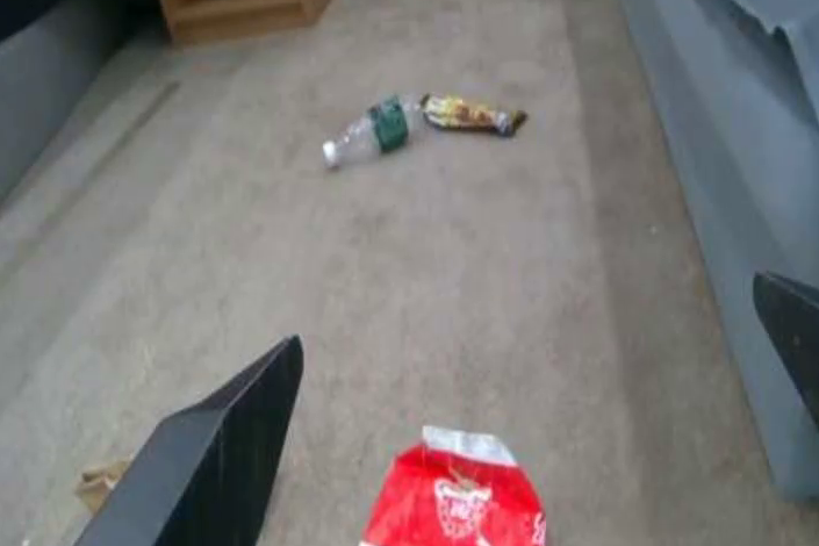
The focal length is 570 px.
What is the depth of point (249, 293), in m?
0.80
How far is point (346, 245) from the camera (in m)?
0.84
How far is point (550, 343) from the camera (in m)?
0.66
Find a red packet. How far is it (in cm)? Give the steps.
Location: (454, 519)
Edge pixels: (382, 485), (546, 534)
Size in the image = √((546 − 382)² + (534 − 485)²) = 171 px
True size ≈ 15.0 cm
Depth = focal length × true size / size in the image = 570 × 15.0 / 171 = 50.0 cm
